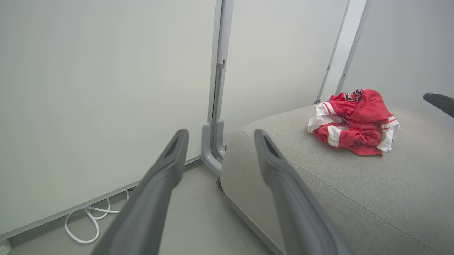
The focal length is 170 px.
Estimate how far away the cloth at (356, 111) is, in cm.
38.7
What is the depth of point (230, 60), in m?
0.72
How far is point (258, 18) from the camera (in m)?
0.72
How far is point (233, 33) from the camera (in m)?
0.68
